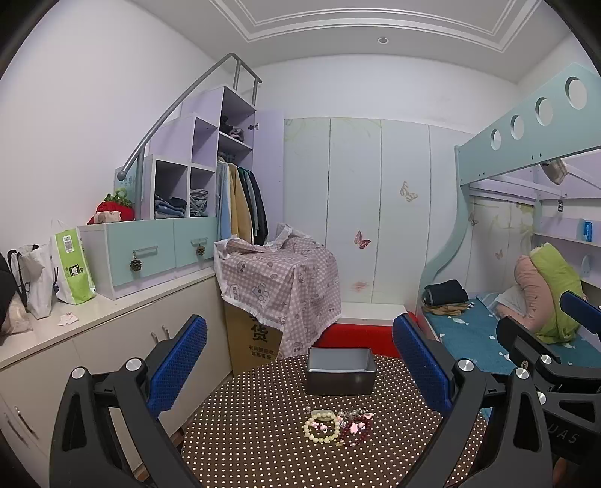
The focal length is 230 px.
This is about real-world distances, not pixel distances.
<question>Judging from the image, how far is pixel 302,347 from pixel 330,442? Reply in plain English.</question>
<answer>They're about 0.80 meters apart.</answer>
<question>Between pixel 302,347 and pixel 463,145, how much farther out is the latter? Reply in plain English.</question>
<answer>About 0.18 meters further away.</answer>
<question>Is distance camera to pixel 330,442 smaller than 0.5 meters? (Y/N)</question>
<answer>Y</answer>
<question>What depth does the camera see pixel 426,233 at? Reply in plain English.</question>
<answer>Around 1.60 meters.</answer>
